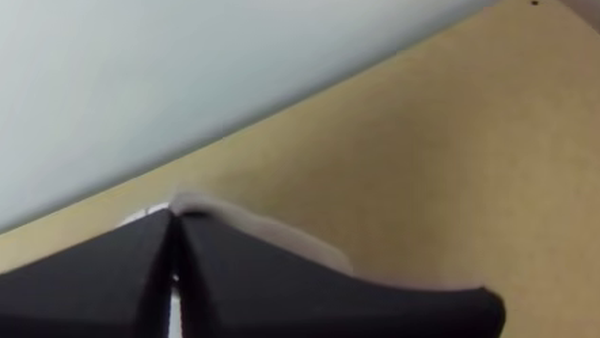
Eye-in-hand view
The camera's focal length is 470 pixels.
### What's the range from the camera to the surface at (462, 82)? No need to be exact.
It's 13 in away.

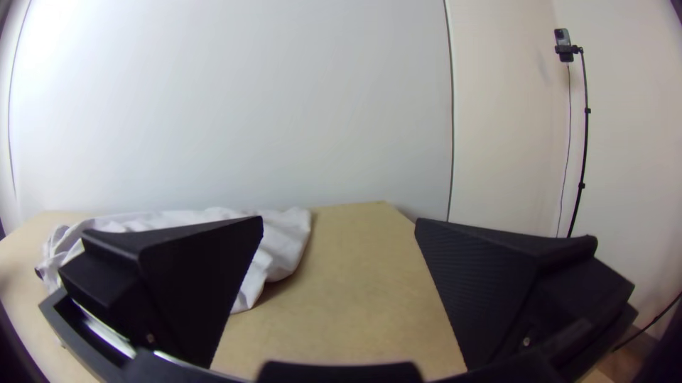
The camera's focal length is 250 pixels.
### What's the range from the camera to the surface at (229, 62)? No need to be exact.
It's 20 in away.

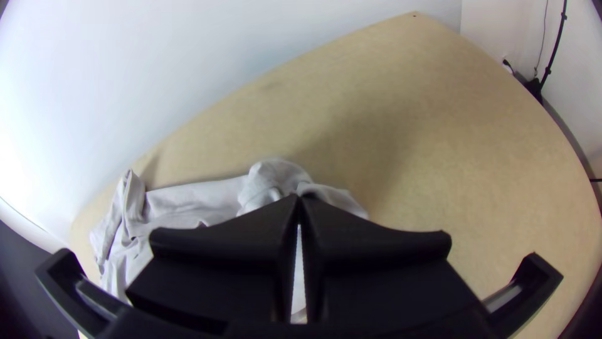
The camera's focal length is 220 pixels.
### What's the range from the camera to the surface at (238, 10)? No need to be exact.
It's 11 in away.

